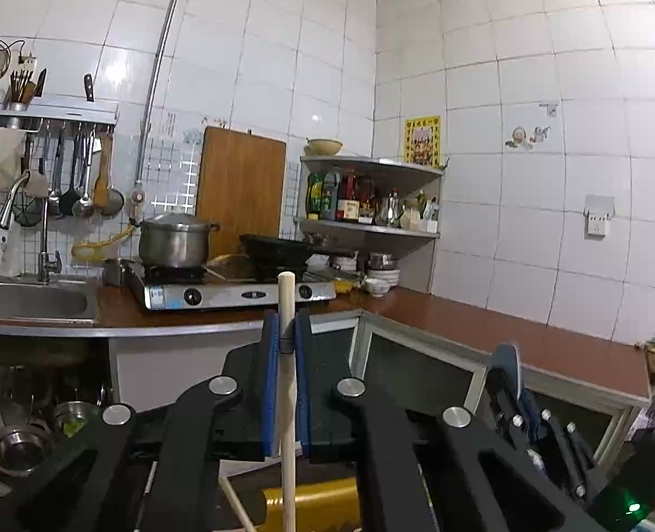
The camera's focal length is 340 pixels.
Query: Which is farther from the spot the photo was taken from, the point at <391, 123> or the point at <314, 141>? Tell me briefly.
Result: The point at <391, 123> is the more distant one.
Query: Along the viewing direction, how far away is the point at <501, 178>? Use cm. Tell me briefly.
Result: Close to 142 centimetres.
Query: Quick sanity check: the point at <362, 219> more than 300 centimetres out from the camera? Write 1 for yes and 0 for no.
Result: 0
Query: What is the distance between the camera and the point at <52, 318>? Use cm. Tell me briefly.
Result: Maybe 68 centimetres.
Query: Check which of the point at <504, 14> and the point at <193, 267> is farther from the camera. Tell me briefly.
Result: It's the point at <504, 14>.
